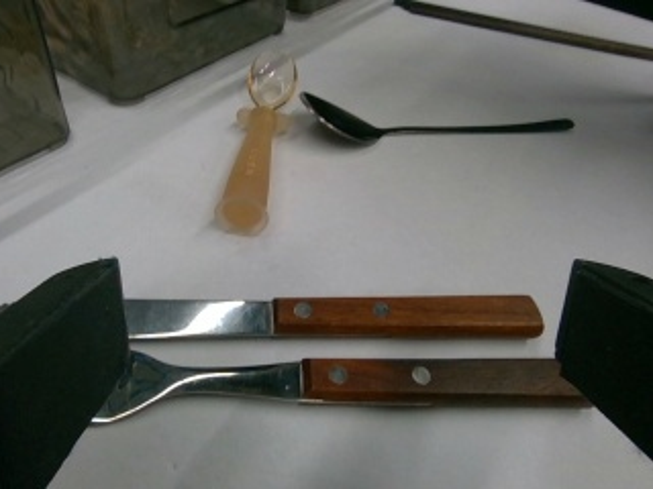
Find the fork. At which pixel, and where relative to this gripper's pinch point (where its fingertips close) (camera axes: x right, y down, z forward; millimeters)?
(207, 379), offset (-40, 34, 20)

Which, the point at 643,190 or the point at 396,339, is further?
the point at 643,190

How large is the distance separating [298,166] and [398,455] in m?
0.14

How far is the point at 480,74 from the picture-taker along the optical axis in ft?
1.06

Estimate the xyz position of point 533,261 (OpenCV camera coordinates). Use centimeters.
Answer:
(9.2, 0.8, 20.3)

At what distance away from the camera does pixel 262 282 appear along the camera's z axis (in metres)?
0.17

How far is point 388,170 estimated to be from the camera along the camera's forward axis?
0.23m

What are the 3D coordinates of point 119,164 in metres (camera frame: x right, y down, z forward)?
(-0.094, -0.037, 0.195)

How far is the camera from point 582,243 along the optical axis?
217 mm

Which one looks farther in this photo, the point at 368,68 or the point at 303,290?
the point at 368,68

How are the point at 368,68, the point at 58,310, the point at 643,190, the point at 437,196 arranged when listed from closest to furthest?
the point at 58,310 < the point at 437,196 < the point at 643,190 < the point at 368,68

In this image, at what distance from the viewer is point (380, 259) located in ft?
0.61

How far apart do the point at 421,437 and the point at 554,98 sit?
0.27 metres

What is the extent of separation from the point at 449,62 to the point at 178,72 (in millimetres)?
198

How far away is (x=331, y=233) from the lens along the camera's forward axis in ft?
0.63

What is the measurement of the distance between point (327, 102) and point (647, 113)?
24.5 cm

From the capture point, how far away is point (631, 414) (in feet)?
0.24

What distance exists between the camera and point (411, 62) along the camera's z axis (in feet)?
1.05
